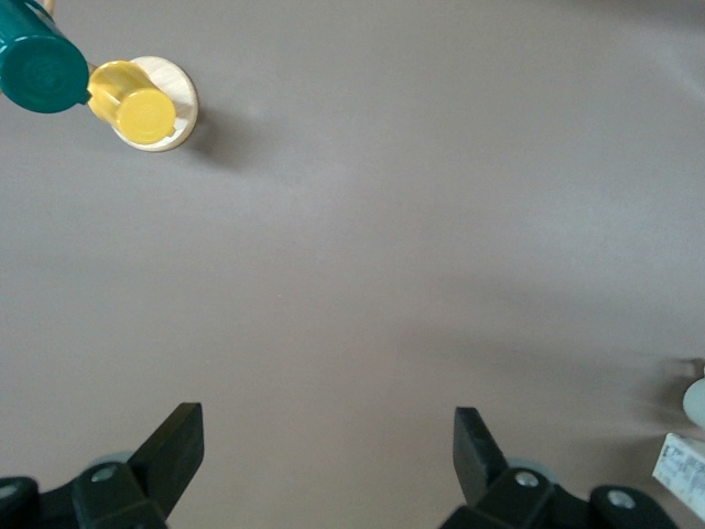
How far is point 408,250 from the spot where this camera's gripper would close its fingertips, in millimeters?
470

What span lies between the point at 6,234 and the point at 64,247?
9.3 cm

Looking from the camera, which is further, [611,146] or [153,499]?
[611,146]

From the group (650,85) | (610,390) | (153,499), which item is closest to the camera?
(153,499)

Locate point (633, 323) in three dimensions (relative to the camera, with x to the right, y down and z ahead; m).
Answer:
(0.402, 0.078, 0.612)

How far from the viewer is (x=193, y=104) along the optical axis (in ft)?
1.983

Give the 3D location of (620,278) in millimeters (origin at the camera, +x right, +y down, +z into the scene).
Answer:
(379, 13, 606)

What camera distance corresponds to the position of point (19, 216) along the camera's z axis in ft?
2.108

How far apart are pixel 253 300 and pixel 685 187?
633mm

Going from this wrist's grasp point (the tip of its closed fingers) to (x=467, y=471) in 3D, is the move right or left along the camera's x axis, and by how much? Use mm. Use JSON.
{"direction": "right", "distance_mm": 46}

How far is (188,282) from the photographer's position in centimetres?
64.0

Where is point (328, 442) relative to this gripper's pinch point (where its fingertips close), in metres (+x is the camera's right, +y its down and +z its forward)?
(-0.032, 0.205, 0.492)

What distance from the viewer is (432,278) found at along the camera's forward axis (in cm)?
62.0

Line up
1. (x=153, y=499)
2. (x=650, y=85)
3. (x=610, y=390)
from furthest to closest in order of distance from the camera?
1. (x=610, y=390)
2. (x=650, y=85)
3. (x=153, y=499)

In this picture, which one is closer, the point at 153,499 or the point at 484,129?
the point at 153,499

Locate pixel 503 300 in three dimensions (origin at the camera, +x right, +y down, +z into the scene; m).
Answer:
(0.214, 0.045, 0.618)

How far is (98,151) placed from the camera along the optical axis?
62.5 centimetres

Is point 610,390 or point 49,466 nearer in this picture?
point 610,390

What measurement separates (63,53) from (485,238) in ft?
1.700

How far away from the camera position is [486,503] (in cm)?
9.3

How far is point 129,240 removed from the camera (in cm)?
63.8

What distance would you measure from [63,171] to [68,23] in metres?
0.209

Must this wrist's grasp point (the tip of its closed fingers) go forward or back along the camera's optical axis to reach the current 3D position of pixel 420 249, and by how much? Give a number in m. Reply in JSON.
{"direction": "forward", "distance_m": 0.452}

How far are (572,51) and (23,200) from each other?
32.35 inches

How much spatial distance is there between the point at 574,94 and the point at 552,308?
299 mm

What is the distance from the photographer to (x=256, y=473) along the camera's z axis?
0.669m

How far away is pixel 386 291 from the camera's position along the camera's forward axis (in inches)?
24.63
